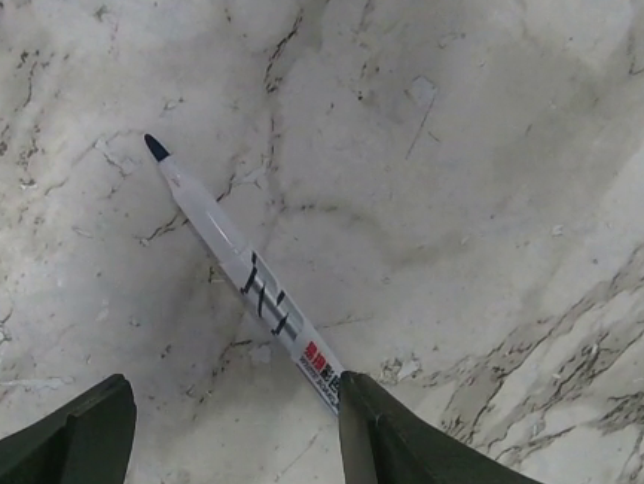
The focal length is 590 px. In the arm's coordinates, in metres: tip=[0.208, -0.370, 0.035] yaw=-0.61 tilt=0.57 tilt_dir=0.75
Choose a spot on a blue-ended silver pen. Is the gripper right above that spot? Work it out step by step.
Blue-ended silver pen: at (246, 268)
Going straight down, the gripper lands at: (228, 357)
Error right in the picture ≈ 0.005 m
Error up in the picture ≈ 0.026 m
Picture right, in the arm's axes = (cos(yaw), sin(yaw)) = (cos(-0.61), sin(-0.61)) = (0.820, -0.573)
Picture up, in the arm's axes = (-sin(yaw), cos(yaw)) = (0.573, 0.820)
Move = error right × picture right + error up × picture up = 0.005 × (0.820, -0.573) + 0.026 × (0.573, 0.820) = (0.019, 0.018) m
Target = tip + move = (0.208, -0.370) + (0.019, 0.018) = (0.227, -0.352) m
Distance to move = √(0.019² + 0.018²) = 0.026 m
Lined up (within 0.02 m)? 0.026 ≥ 0.02, so no
